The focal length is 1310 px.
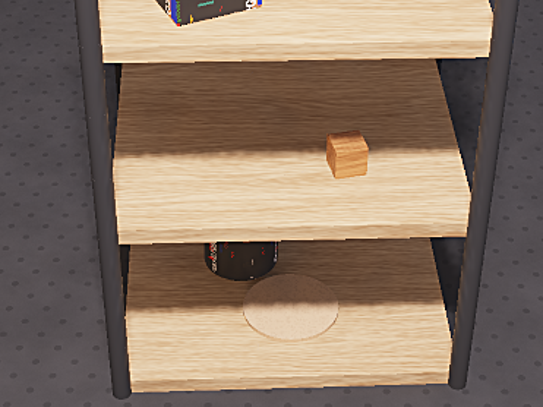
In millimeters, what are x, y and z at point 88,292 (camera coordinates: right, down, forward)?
(-177, 86, 1275)

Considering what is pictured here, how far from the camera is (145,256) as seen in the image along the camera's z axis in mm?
1294

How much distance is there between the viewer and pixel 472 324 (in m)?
1.128

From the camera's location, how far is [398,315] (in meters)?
1.230

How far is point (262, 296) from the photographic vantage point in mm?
1244

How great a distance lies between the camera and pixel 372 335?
1209mm

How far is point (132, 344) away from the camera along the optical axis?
1198 millimetres

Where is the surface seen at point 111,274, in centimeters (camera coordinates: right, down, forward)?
(-13.0, 5.8, 107.4)

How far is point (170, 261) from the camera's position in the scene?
1.289 metres

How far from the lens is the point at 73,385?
117.8 cm

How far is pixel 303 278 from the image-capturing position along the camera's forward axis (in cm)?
126.4

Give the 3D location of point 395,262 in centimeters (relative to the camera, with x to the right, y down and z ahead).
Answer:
(12.2, 5.8, 128.9)
